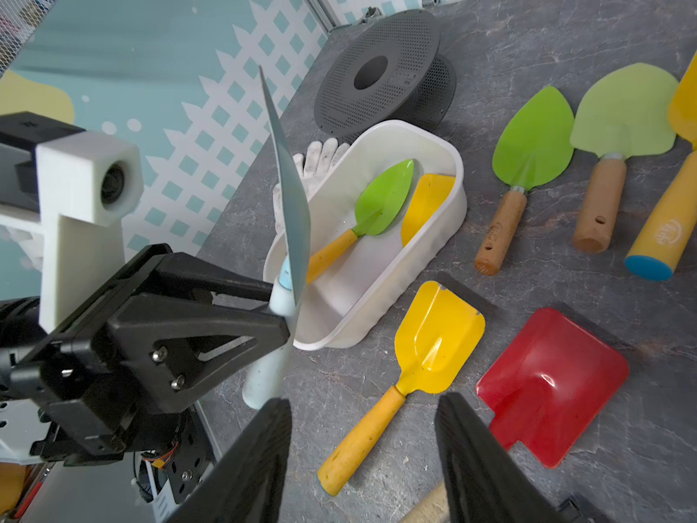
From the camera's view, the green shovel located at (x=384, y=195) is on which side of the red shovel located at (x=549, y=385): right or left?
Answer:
left
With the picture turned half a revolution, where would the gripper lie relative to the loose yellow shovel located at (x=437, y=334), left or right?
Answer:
right
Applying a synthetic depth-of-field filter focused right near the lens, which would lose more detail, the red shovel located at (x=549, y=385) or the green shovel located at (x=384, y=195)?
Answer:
the green shovel
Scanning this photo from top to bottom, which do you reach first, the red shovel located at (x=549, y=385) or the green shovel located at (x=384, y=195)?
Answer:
the green shovel
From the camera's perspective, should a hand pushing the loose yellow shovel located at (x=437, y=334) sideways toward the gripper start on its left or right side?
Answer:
right
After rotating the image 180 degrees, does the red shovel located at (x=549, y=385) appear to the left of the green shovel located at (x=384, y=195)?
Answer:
yes
